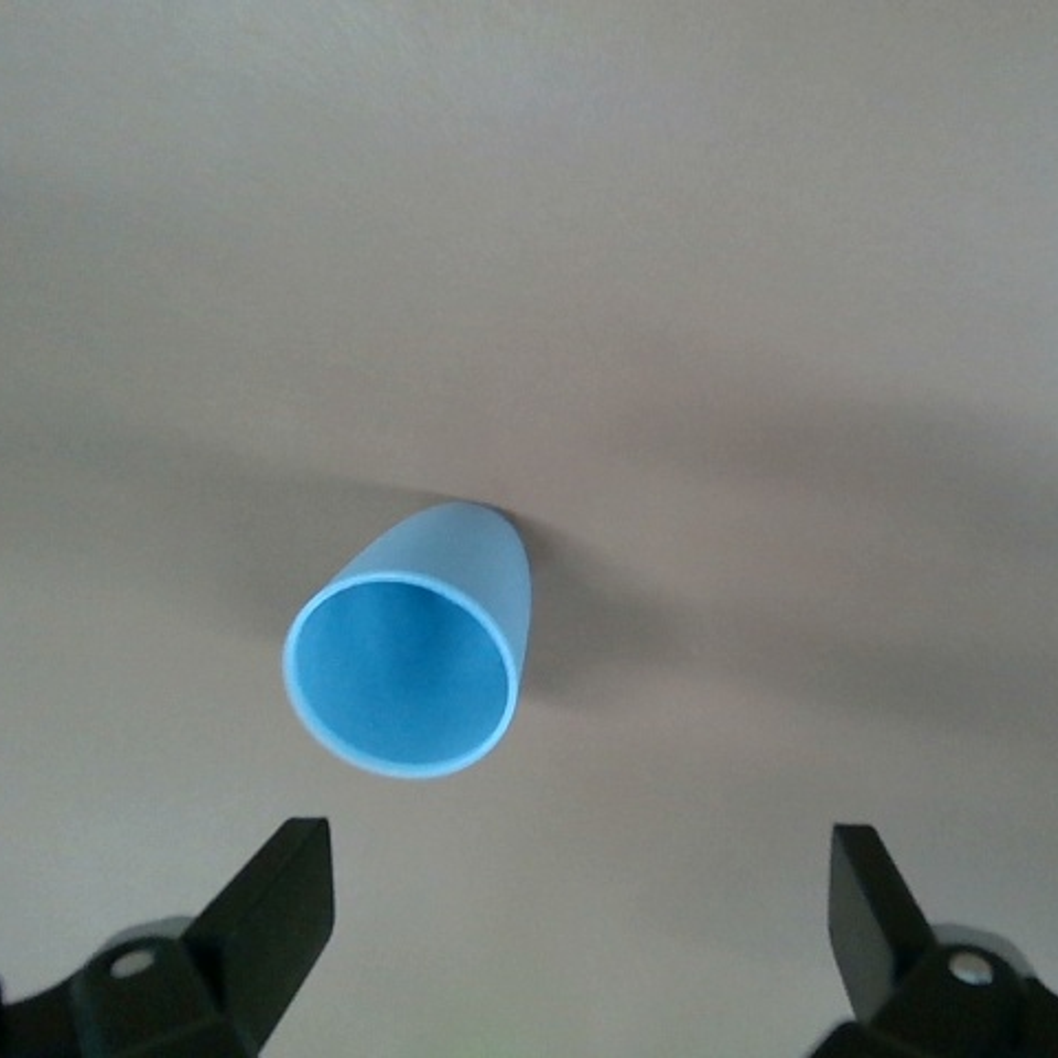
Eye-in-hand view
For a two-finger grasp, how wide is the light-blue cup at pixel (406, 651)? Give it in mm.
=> It measures about 102 millimetres.
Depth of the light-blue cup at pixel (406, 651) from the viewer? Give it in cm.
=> Close to 34.7 centimetres.
